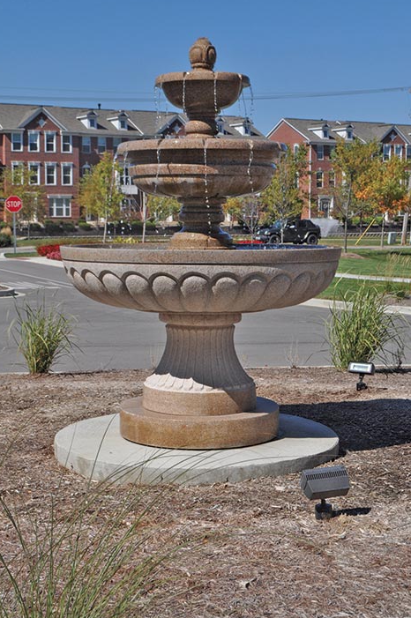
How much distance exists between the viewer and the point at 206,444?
19.3 ft

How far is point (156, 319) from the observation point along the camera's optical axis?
1654 cm

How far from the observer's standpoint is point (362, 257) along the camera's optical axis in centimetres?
3455

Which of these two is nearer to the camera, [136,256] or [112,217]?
[136,256]

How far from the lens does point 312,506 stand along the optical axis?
16.5 ft

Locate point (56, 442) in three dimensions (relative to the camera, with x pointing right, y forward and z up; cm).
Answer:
(-105, 609, -94)

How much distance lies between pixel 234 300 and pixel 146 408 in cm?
117

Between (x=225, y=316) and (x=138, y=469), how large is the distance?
1.27 m

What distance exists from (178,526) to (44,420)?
112 inches

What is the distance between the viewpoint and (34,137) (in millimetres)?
74453

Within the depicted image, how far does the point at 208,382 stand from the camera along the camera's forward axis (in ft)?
20.1

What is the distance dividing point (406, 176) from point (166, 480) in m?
42.7

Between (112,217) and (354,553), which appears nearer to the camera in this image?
(354,553)

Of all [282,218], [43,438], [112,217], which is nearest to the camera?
[43,438]

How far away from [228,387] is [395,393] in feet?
9.35

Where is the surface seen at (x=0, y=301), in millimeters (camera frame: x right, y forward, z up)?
(-4934, 20819, 170)

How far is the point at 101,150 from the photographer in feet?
255

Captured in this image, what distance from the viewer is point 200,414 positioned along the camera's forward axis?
6.06m

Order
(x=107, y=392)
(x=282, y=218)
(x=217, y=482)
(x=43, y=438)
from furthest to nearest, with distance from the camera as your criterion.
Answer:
1. (x=282, y=218)
2. (x=107, y=392)
3. (x=43, y=438)
4. (x=217, y=482)

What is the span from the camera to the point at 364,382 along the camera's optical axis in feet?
29.7

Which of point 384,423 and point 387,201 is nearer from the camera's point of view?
point 384,423

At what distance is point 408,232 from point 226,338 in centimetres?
6257

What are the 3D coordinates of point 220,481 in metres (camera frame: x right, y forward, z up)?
(0.09, 5.47, -1.09)
